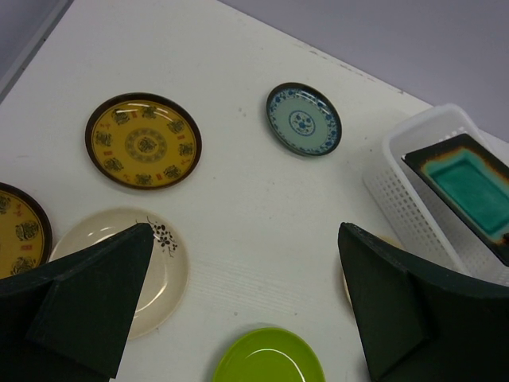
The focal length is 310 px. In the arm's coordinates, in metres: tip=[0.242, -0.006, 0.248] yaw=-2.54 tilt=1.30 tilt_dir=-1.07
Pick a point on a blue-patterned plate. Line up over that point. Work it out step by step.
Blue-patterned plate: pixel (305, 119)
Where the gripper would land: (175, 288)
Error right in the picture ≈ 0.199 m
Error up in the picture ≈ 0.299 m
Picture right, in the arm's axes = (cos(yaw), sin(yaw)) = (cos(-2.54), sin(-2.54)) = (-0.824, -0.566)
Picture up, in the arm's axes = (-sin(yaw), cos(yaw)) = (0.566, -0.824)
Move = error right × picture right + error up × picture up = 0.199 × (-0.824, -0.566) + 0.299 × (0.566, -0.824) = (0.005, -0.359) m
New position = tip + move = (0.242, -0.006) + (0.005, -0.359) = (0.247, -0.365) m
Distance to move = √(0.005² + (-0.359)²) = 0.359 m
Lined up to begin with (within 0.02 m)? 0.359 ≥ 0.02, so no
